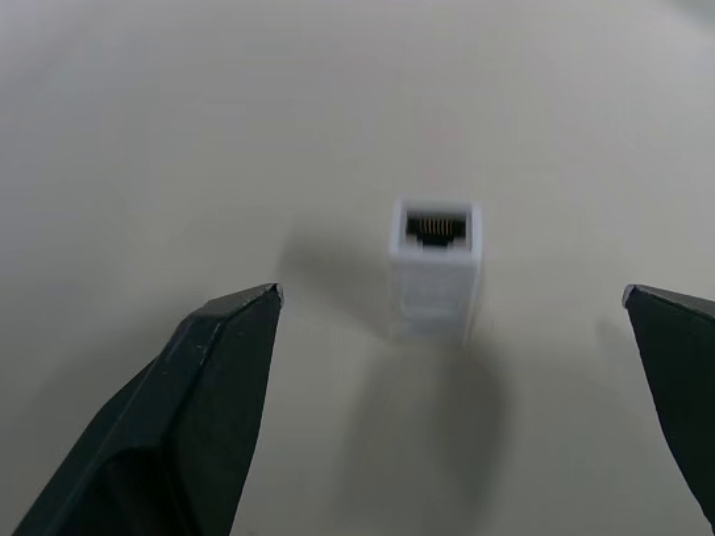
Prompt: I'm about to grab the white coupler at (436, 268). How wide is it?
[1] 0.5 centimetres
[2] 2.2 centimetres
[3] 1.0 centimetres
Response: 2

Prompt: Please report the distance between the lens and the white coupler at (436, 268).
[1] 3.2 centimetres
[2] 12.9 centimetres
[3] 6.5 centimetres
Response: 2

